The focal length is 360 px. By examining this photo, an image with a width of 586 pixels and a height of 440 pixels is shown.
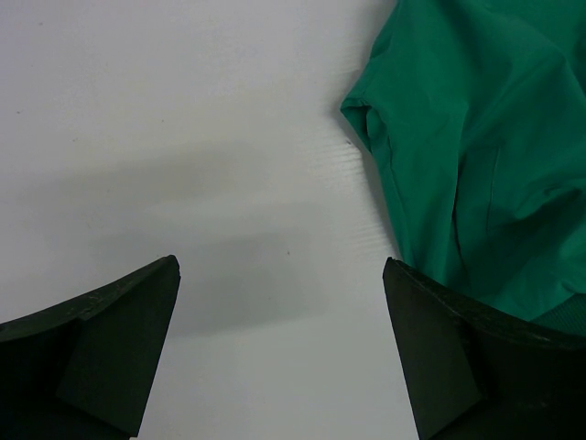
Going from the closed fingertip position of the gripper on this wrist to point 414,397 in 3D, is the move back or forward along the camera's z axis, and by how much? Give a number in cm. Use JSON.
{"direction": "back", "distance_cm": 3.7}

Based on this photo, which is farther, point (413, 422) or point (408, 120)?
point (413, 422)

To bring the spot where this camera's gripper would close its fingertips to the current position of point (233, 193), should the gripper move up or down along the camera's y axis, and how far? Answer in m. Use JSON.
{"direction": "up", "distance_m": 0.038}

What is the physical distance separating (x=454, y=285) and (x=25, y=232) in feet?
1.050

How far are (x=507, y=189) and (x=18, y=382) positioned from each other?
0.240 m

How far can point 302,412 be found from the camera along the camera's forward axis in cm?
29.1

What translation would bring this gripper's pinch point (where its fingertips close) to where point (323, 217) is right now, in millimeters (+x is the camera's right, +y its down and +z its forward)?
(27, -20, 117)

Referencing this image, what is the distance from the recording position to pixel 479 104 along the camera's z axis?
0.218 m

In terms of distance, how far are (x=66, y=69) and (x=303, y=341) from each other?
0.266m

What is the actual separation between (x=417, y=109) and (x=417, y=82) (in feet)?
0.050

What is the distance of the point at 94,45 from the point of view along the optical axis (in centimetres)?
25.0

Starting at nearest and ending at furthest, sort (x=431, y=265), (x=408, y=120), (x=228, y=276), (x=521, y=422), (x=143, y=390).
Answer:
(x=521, y=422), (x=143, y=390), (x=408, y=120), (x=431, y=265), (x=228, y=276)

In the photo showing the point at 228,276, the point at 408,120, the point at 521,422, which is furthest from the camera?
the point at 228,276

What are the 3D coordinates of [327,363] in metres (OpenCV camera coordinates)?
(0.025, 0.114, 0.284)

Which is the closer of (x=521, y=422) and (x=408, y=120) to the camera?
(x=521, y=422)

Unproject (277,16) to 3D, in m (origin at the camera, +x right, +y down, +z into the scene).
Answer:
(-0.013, -0.140, 0.246)

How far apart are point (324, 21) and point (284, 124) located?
0.075 metres

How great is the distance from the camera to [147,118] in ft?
0.844

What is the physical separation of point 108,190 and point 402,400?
28.2cm

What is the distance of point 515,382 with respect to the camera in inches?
2.40

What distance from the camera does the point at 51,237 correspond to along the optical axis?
0.272 meters

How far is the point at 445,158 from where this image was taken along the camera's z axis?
0.219 meters

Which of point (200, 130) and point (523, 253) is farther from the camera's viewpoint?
point (200, 130)

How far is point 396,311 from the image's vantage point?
0.130m

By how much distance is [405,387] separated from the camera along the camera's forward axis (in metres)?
0.287

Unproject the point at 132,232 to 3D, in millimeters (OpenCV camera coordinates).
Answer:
(-124, 9, 270)

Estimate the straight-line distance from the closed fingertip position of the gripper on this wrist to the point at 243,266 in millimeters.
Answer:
129
